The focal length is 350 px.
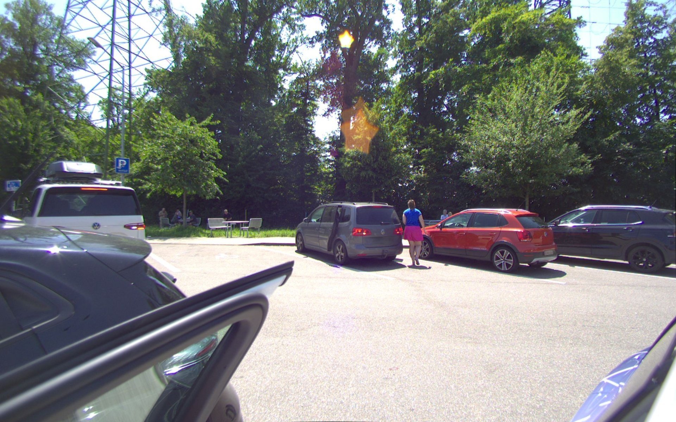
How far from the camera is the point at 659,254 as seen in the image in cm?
846

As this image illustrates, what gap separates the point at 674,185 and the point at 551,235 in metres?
17.8

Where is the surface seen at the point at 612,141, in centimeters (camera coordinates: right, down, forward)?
(1668, -378, 2089)

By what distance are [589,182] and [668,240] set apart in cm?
1400

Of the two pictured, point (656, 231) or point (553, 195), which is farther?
point (553, 195)

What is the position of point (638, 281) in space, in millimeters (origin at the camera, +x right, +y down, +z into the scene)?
(6219, 1471, 7135)

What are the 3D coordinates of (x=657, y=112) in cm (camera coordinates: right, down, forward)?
(2184, -618, 2355)

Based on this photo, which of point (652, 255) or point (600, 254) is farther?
point (600, 254)

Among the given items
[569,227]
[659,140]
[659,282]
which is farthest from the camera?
[659,140]

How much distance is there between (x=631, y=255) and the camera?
8709 millimetres

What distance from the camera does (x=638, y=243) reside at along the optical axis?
28.5ft

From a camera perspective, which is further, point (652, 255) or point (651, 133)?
point (651, 133)

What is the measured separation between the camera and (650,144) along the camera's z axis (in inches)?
801

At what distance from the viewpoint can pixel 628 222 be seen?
8.74 m

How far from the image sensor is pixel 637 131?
2149cm

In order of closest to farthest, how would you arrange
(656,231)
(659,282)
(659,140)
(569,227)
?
(659,282)
(656,231)
(569,227)
(659,140)

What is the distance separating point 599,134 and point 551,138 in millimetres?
7576

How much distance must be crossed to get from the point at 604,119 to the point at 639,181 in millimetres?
6517

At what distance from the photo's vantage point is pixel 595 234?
923 cm

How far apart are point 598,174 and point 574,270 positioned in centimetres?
1677

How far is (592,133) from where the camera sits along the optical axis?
21.4 meters

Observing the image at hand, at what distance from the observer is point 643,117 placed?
22.1 metres

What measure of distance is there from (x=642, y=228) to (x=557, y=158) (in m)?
7.88
